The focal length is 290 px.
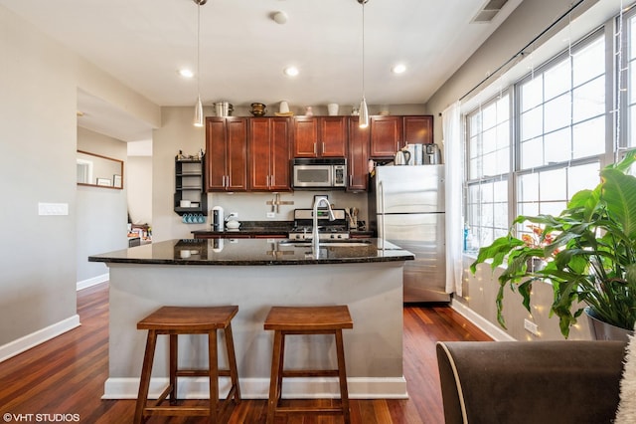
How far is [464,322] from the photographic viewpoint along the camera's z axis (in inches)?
114

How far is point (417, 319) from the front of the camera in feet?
9.86

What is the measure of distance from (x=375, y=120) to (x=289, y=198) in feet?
5.45

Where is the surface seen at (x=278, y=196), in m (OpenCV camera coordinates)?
(-0.59, -0.23, 4.38)

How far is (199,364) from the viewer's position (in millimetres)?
1739

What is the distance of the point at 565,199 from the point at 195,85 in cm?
388

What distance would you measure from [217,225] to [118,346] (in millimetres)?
2514

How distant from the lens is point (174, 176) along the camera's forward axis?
14.1ft

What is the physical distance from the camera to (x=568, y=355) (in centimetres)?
81

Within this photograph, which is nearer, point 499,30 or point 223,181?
point 499,30

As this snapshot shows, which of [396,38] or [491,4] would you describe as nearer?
[491,4]

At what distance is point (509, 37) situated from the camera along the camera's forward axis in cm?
234

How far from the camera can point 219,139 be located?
4.03 metres

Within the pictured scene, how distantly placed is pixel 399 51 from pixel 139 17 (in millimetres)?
2325

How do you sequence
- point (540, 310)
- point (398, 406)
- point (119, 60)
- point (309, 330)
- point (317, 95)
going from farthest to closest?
1. point (317, 95)
2. point (119, 60)
3. point (540, 310)
4. point (398, 406)
5. point (309, 330)

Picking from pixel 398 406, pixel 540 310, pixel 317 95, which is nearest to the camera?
pixel 398 406

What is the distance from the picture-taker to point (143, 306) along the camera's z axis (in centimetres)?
173

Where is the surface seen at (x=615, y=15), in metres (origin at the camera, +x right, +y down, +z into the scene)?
(1.69, -1.11, 1.64)

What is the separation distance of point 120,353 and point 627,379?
7.44ft

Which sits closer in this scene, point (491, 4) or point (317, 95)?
point (491, 4)

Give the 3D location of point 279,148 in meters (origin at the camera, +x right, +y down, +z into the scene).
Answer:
(-0.53, -0.88, 4.04)

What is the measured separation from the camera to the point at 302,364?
68.2 inches

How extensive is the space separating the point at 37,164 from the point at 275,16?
7.86ft
